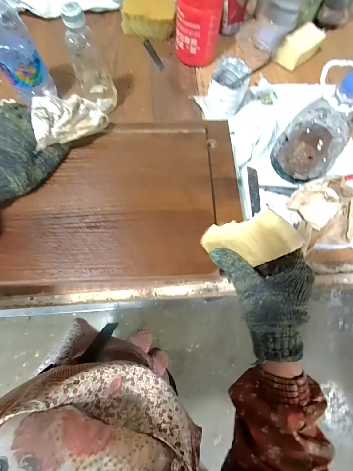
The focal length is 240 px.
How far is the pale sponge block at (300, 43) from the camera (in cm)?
51.9
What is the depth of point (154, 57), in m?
0.526
